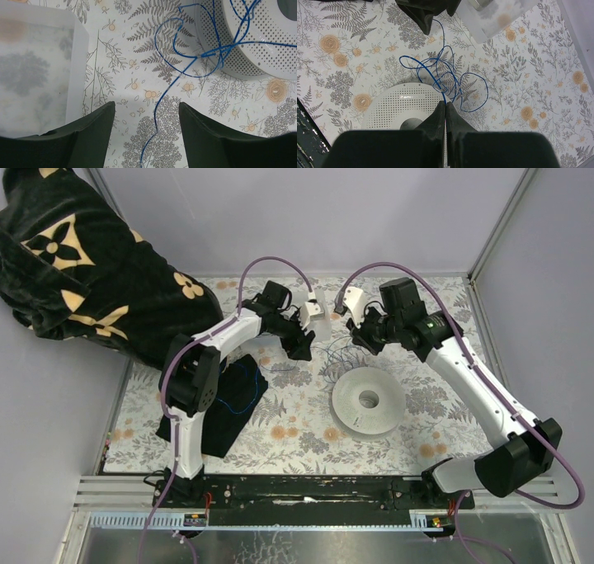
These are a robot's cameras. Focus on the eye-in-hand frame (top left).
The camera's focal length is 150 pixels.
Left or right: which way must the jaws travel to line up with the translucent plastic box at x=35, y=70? The translucent plastic box at x=35, y=70? left.
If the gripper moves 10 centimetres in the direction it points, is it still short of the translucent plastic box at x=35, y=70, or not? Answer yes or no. No.
